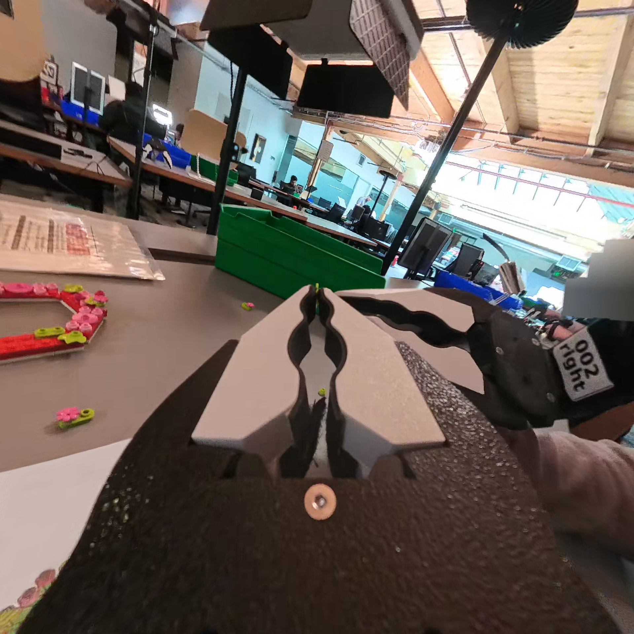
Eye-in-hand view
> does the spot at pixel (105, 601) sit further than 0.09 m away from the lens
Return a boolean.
false
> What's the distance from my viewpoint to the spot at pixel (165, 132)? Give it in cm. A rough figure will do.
256 cm from the camera.
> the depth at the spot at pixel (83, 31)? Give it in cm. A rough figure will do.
Depth: 453 cm.
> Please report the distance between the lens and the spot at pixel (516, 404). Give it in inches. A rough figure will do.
6 in.
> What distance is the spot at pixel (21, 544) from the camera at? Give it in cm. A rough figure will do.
It's about 11 cm away.
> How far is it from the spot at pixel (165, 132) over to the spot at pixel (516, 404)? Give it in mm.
I get 3400 mm.
